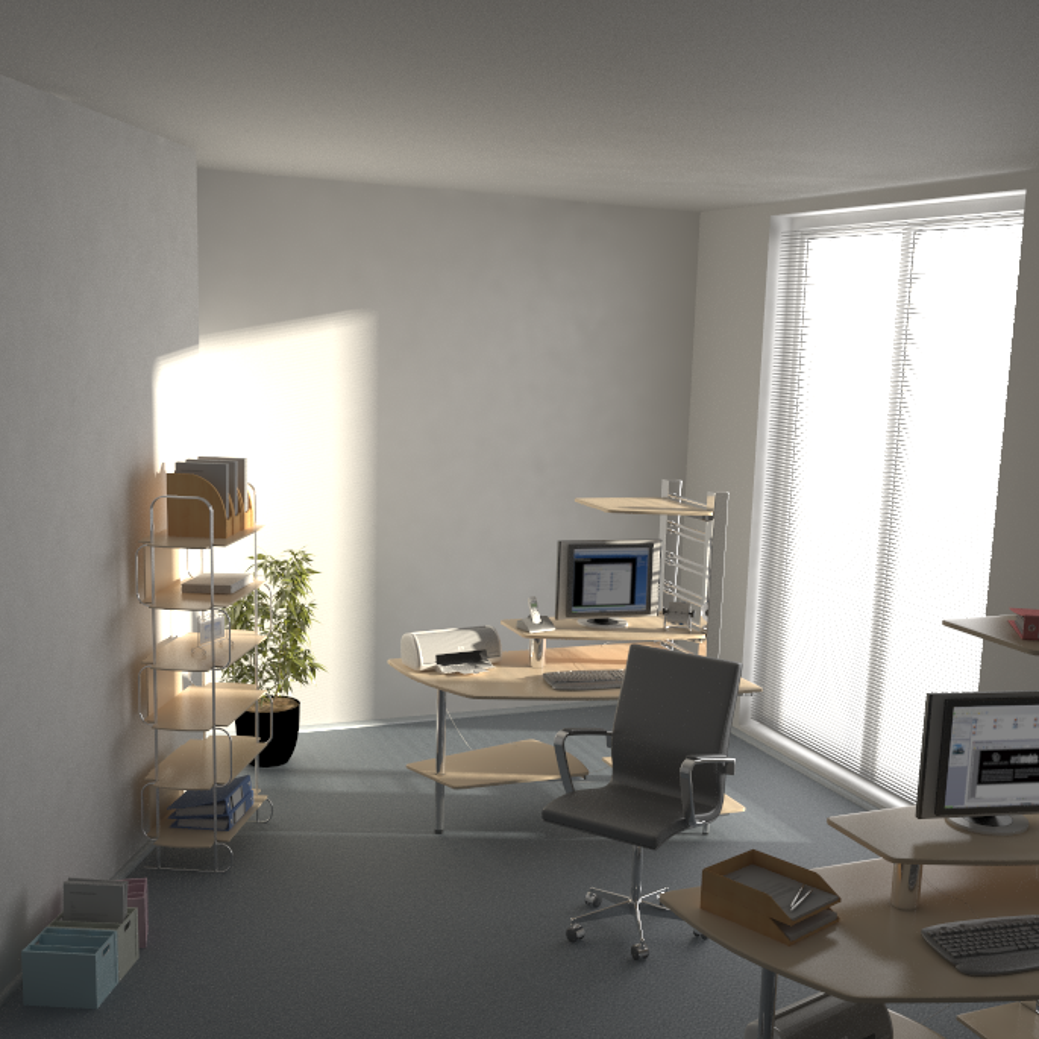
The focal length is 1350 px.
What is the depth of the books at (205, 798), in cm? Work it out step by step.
Edges: (169, 808), (253, 791)
True size ~ 36.9 cm
Size in pixels = sqrt((253 - 169)**2 + (808 - 791)**2) = 86 px
Distance = focal length * true size / size in pixels = 1350 * 36.9 / 86 = 579.2 cm
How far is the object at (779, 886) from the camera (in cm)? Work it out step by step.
Edges: (702, 874), (840, 900)
True size ~ 38.5 cm
Size in pixels = sqrt((840 - 702)**2 + (900 - 874)**2) = 140 px
Distance = focal length * true size / size in pixels = 1350 * 38.5 / 140 = 371.2 cm
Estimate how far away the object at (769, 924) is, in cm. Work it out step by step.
Edges: (700, 903), (836, 921)
True size ~ 37.6 cm
Size in pixels = sqrt((836 - 700)**2 + (921 - 903)**2) = 137 px
Distance = focal length * true size / size in pixels = 1350 * 37.6 / 137 = 370.5 cm
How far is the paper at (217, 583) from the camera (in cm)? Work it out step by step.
Edges: (181, 581), (254, 580)
True size ~ 31.4 cm
Size in pixels = sqrt((254 - 181)**2 + (581 - 580)**2) = 73 px
Distance = focal length * true size / size in pixels = 1350 * 31.4 / 73 = 580.7 cm
